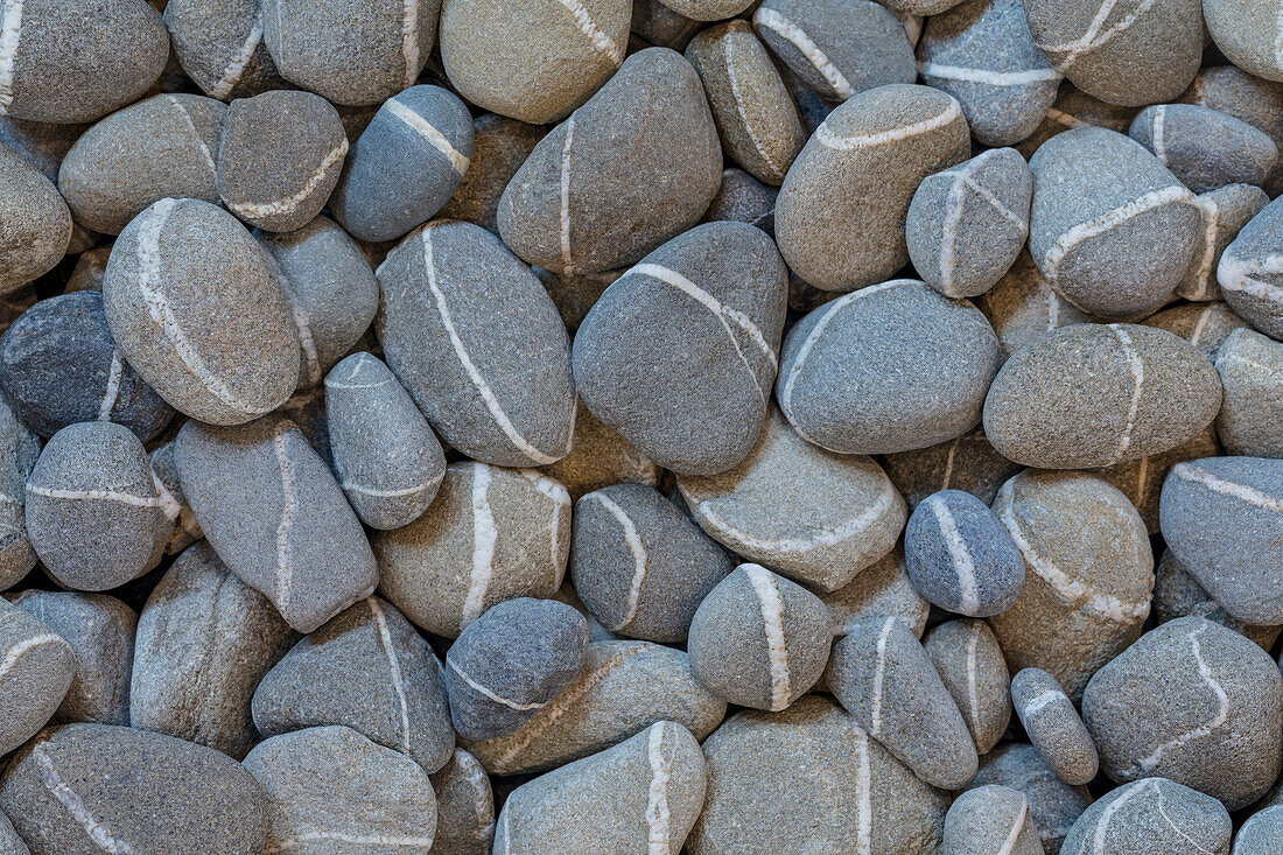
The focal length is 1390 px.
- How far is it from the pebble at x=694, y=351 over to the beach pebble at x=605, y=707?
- 11.4 centimetres
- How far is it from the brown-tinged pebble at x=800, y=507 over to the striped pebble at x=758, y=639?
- 4.6 centimetres
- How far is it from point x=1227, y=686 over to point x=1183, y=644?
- 1.7 centimetres
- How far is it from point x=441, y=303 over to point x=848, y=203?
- 12.8 centimetres
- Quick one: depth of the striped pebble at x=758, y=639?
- 41.1 centimetres
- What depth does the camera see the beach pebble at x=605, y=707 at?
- 43.0 centimetres
